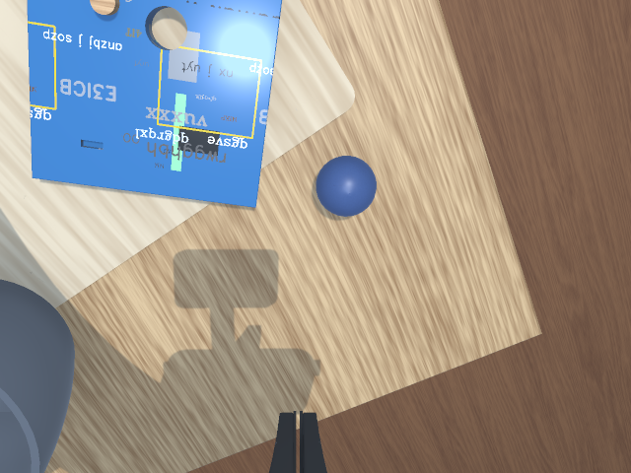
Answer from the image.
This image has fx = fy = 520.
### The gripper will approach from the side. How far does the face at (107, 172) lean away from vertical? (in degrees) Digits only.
90

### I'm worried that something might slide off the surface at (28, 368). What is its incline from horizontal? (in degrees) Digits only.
86

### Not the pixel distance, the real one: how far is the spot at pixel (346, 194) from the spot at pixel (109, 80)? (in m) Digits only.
0.16

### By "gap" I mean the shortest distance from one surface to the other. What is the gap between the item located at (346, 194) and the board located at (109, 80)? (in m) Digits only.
0.04

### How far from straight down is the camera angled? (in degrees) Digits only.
21

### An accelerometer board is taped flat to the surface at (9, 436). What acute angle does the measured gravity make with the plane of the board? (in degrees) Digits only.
14

